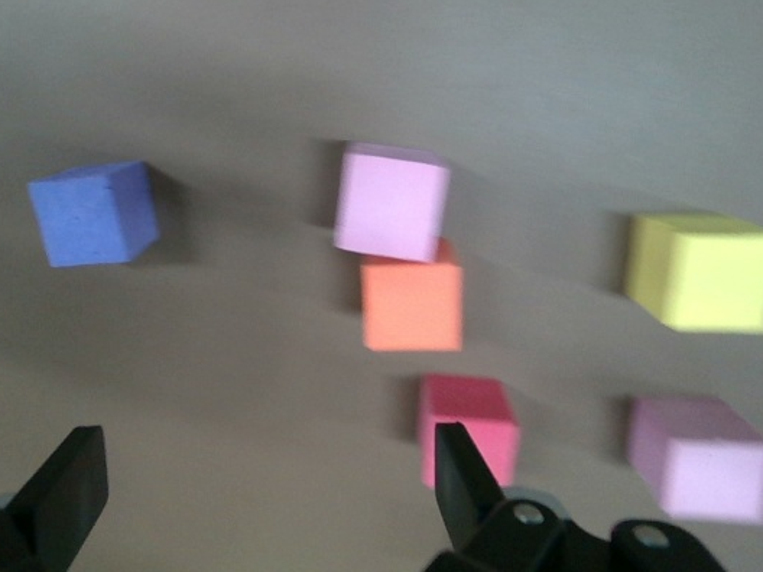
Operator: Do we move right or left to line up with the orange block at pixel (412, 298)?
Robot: Right
